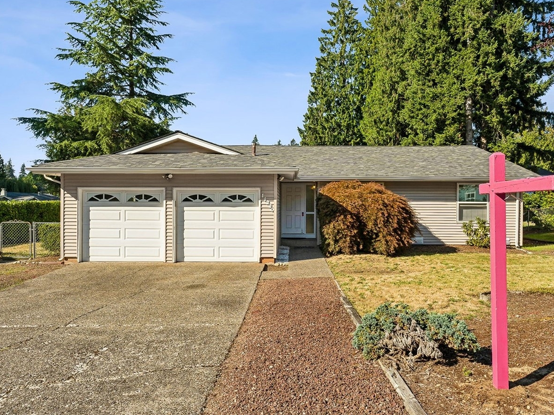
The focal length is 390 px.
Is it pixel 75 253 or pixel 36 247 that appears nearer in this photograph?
pixel 75 253

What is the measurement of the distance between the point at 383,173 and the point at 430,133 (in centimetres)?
1026

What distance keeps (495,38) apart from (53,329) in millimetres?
24269

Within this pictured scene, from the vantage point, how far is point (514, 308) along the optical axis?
19.5 ft

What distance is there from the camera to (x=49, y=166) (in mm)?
11573

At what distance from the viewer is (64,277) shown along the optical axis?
9.80m

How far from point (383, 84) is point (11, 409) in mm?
26757

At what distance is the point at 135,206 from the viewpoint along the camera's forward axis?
11.7 metres

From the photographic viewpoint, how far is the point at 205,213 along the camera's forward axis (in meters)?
11.6

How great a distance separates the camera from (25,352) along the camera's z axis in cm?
488

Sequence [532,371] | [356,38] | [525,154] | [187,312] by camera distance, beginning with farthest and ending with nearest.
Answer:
[356,38], [525,154], [187,312], [532,371]

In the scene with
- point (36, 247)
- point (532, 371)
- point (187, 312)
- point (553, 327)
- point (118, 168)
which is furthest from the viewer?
point (36, 247)

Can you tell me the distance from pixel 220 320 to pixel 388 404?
133 inches

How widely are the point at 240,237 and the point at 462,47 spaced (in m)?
18.5

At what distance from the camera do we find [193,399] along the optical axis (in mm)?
3494

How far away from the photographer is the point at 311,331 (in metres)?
5.27

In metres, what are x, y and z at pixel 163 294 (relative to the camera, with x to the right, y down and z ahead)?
(-2.26, 1.76, 7.95)

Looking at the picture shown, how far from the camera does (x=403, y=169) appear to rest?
14653 mm

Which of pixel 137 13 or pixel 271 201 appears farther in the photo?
pixel 137 13

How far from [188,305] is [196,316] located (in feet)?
2.54

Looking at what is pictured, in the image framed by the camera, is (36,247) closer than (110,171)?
No

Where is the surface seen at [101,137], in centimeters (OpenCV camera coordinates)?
(-905, -358, 2098)

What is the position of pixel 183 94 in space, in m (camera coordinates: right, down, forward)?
(-5.53, -6.70, 23.88)
